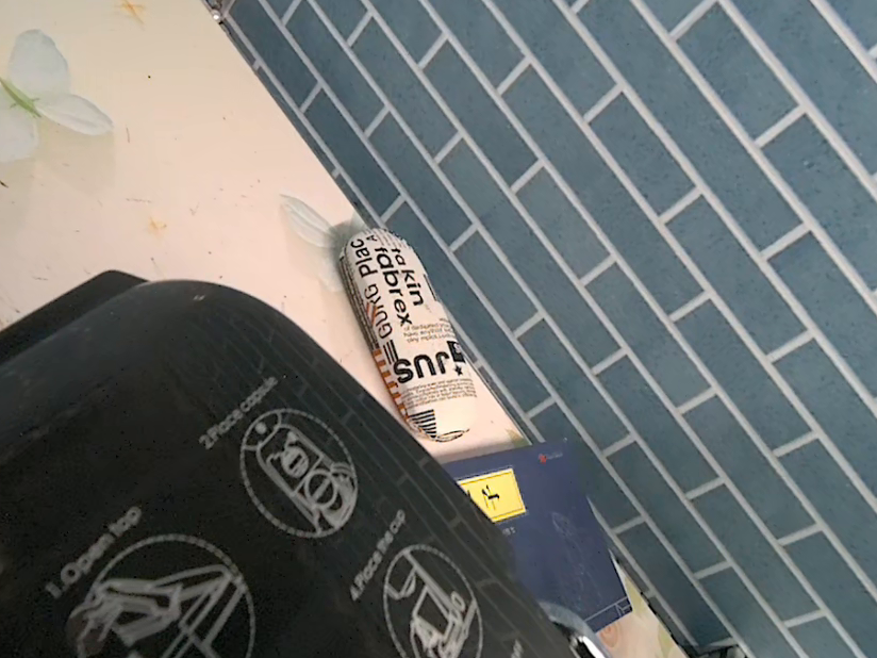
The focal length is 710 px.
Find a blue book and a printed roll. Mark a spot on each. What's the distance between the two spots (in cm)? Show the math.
Blue book: pixel (520, 484), depth ≈ 52.6 cm
Printed roll: pixel (414, 343), depth ≈ 49.5 cm
Offset in the image plane ≈ 12.6 cm
Depth offset = 52.6 - 49.5 = 3.1 cm
Total distance = √(offset in the image plane² + depth offset²) = √(12.6² + 3.1²) = 13.0 cm
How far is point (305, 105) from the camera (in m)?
0.652
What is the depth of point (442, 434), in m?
0.491
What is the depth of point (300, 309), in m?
0.482
